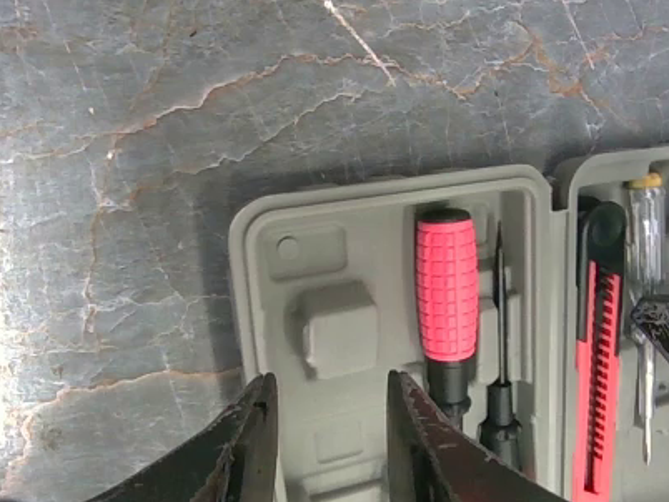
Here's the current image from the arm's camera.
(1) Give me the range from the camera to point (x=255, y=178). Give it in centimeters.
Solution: about 23.1cm
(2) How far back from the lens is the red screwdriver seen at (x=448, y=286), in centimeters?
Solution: about 23.6cm
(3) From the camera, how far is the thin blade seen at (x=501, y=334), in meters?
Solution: about 0.253m
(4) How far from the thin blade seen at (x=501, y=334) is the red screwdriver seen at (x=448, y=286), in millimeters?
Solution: about 36mm
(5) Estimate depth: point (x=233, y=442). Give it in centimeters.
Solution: about 9.9cm
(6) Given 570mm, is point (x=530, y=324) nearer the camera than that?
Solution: yes
